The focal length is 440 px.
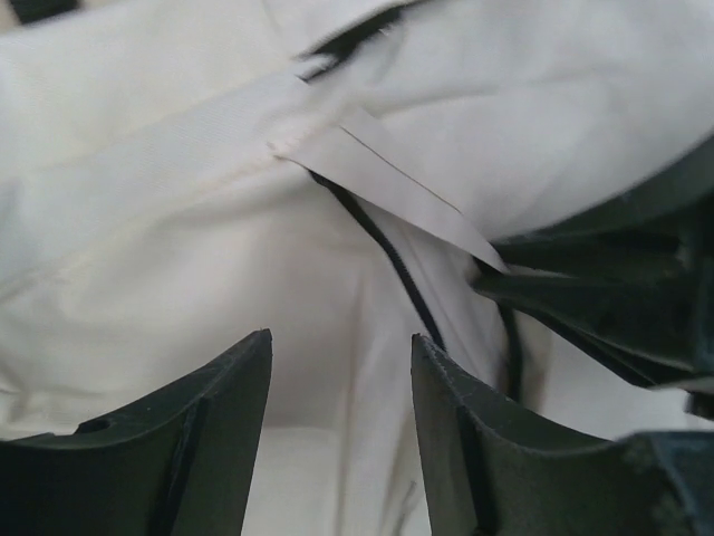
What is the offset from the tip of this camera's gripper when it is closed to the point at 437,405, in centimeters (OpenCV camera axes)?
(2.5, 0.5, -5.1)

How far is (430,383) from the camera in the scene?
107 mm

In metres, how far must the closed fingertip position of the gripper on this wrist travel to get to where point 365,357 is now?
0.05

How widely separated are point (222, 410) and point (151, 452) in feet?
0.11

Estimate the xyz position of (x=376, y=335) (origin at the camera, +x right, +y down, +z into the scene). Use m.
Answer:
(0.005, 0.028, 0.193)

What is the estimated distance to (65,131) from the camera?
0.18 meters

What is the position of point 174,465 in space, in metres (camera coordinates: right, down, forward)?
(-0.032, 0.032, 0.072)

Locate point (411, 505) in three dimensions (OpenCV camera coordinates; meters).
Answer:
(0.022, 0.109, 0.202)

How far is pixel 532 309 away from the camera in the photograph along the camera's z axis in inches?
7.05

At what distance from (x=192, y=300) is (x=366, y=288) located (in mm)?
73

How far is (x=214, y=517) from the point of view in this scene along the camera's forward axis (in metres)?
0.09

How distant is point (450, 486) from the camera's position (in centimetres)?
8.5

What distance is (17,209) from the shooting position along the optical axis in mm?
168

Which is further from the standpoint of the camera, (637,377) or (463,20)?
(463,20)

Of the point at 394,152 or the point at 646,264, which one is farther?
the point at 394,152

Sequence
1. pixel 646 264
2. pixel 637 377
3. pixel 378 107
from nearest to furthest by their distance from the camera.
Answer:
pixel 646 264 → pixel 637 377 → pixel 378 107

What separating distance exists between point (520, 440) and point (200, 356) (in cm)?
14.6

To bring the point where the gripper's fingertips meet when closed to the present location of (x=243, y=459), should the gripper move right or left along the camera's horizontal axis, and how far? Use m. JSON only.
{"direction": "left", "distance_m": 0.024}

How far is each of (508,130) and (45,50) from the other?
201 millimetres

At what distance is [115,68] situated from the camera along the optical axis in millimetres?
184

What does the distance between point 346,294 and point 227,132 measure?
8.4cm

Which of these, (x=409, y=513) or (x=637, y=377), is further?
(x=409, y=513)

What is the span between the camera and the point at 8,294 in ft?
0.53

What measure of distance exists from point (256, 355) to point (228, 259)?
67 mm

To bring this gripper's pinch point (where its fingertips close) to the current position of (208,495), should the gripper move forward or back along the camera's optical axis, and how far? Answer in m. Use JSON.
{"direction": "back", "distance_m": 0.060}

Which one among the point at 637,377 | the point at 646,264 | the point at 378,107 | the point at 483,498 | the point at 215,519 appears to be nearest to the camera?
the point at 483,498

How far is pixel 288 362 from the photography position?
18.5cm
